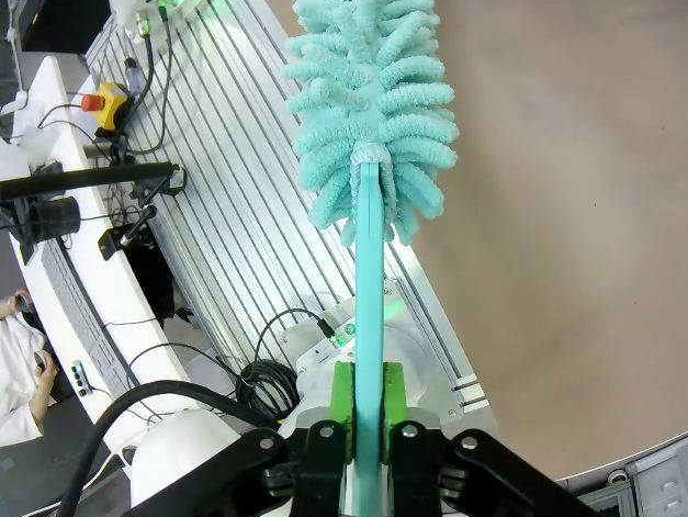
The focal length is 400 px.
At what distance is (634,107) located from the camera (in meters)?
0.260

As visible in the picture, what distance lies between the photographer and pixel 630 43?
0.796ft

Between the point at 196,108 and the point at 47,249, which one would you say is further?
the point at 47,249

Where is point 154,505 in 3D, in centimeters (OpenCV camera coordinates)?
(-4.2, 5.4, 6.9)

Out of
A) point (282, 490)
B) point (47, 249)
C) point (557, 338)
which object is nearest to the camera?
point (282, 490)

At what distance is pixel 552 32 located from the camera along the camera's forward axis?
0.277 m

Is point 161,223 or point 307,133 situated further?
point 161,223

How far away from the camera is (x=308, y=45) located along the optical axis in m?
0.139

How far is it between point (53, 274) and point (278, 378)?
2.595 ft

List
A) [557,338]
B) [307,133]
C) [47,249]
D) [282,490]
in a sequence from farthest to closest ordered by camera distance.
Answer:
[47,249] → [557,338] → [307,133] → [282,490]

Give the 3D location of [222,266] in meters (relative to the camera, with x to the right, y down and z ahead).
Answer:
(-0.233, 0.014, 0.743)

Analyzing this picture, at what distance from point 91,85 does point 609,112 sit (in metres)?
1.074

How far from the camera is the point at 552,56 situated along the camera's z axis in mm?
285

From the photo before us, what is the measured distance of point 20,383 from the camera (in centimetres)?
112.1

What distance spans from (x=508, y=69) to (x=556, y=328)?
0.808 feet

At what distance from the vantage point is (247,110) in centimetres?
63.8

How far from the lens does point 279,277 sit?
2.232 feet

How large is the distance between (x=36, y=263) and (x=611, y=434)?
1.469 m

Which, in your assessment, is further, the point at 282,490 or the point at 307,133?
the point at 307,133

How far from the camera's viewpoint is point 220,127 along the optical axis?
2.178ft

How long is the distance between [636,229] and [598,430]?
8.66 inches

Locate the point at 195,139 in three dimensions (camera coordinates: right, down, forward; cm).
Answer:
(-27.6, -22.4, 69.5)

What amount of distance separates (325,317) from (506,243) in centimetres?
36.7
